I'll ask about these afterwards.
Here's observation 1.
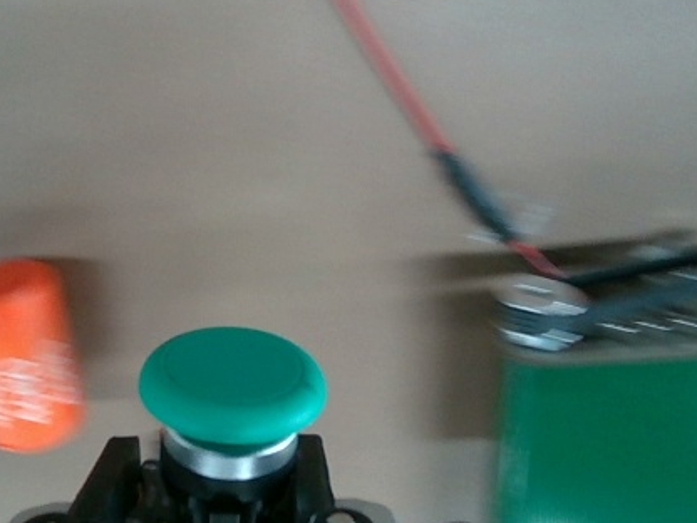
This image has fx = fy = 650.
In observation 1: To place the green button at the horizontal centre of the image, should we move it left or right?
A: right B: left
A
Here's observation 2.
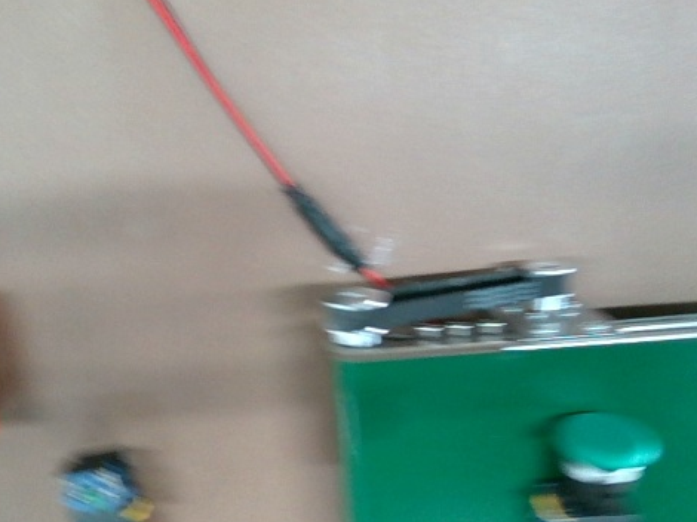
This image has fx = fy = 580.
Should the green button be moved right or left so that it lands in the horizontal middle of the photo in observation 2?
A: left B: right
A
